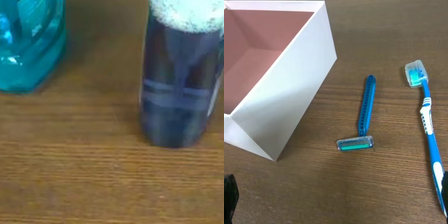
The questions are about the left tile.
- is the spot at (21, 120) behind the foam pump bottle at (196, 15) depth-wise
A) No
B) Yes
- B)
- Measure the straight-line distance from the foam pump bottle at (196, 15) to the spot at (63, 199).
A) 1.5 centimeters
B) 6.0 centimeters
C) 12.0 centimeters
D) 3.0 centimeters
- C)
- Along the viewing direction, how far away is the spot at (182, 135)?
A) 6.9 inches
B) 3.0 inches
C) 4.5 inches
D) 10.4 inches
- D)
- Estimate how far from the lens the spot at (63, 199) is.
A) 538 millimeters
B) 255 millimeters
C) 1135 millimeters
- B)
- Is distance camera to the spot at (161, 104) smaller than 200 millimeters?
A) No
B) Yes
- A)
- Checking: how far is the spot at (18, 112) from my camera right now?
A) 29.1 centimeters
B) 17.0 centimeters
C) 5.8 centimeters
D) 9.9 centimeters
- A)
